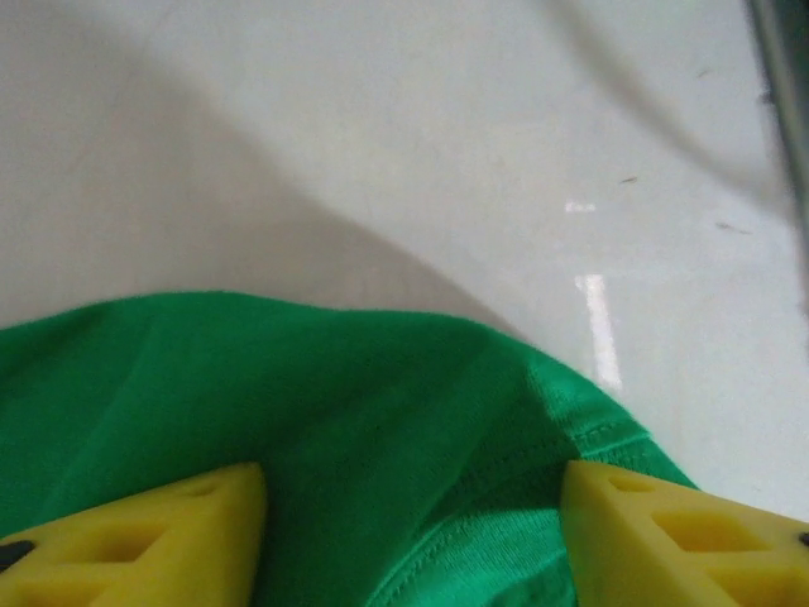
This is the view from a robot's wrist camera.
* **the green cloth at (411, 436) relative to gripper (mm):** 0 to the left, then 11 up, then 2 forward
